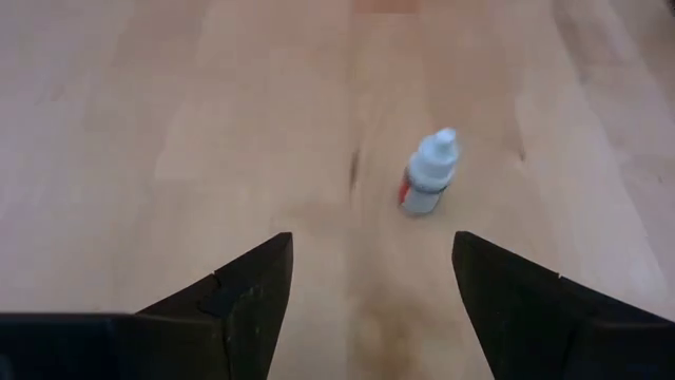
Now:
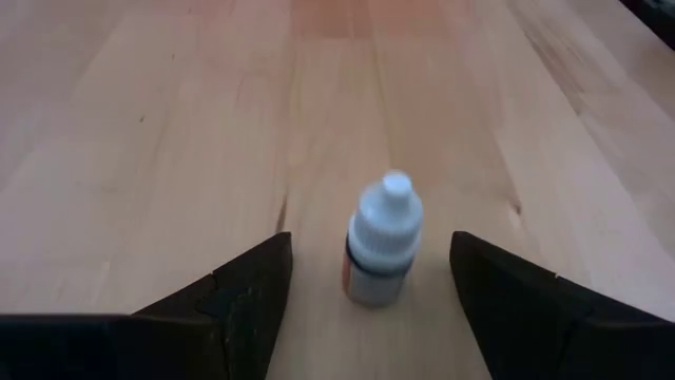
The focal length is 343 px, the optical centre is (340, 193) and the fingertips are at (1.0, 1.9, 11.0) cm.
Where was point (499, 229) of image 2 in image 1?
[507, 171]
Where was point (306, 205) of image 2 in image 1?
[372, 150]
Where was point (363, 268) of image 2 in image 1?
[415, 187]
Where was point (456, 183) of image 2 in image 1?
[479, 136]
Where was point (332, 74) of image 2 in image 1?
[387, 45]
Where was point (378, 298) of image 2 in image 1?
[421, 208]
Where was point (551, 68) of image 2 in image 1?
[567, 41]
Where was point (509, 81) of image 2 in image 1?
[531, 54]
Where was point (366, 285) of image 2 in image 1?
[415, 199]
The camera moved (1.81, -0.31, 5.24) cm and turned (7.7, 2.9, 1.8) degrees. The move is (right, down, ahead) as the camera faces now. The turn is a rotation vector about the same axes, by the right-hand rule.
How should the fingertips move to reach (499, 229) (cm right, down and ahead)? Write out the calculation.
Same point in image 1: (507, 171)
Lens distortion: small
Corrected for the turn = (507, 171) rotated by (-7.7, -2.9, -1.8) degrees = (486, 212)
Shift in y = 212 - 229 = -17 px
Pixels from centre = 212 - 193 = 19 px
Depth = (focal length * move down - pixels from centre * move ahead) / shift = (343 * (-0.31) - 19 * 5.24) / (-17) = (-106.33 - 99.56) / (-17) = -205.89 / (-17) = 12.1 cm
Right of the camera = (x - centre x) * depth / focal length = (499 - 340) * 12.1 / 343 = 5.6 cm
Down from the camera = (y - centre y) * depth / focal length = (229 - 193) * 12.1 / 343 = 1.3 cm
Offset = (right, down, depth) - fingertips = (5.6, 1.3, 12.1) - (1.0, 1.9, 11.0) = (4.6, -0.6, 1.1) cm
Between the fingers? maybe
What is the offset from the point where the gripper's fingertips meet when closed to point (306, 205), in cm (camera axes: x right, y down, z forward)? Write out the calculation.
Same point in image 1: (372, 150)
Lens distortion: small
Corrected for the turn = (372, 150) rotated by (-7.7, -2.9, -1.8) degrees = (354, 196)
Shift in x = 354 - 306 = 48 px
Pixels from centre = 354 - 340 = 14 px
Depth = (focal length * move right - pixels from centre * move ahead) / shift = (343 * 1.81 - 14 * 5.24) / 48 = (620.83 - 73.36) / 48 = 547.47 / 48 = 11.4 cm
Right of the camera = (x - centre x) * depth / focal length = (306 - 340) * 11.4 / 343 = -1.1 cm
Down from the camera = (y - centre y) * depth / focal length = (205 - 193) * 11.4 / 343 = 0.4 cm
Offset = (right, down, depth) - fingertips = (-1.1, 0.4, 11.4) - (1.0, 1.9, 11.0) = (-2.1, -1.5, 0.4) cm
Between the fingers? maybe
